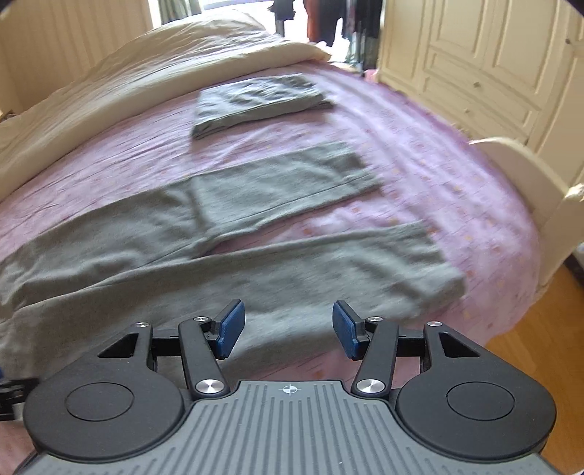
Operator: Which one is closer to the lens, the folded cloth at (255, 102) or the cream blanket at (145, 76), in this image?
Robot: the folded cloth
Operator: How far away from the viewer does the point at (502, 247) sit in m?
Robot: 0.322m
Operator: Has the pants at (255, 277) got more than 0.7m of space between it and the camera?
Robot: no
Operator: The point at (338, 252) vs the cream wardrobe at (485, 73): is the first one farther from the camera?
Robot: no
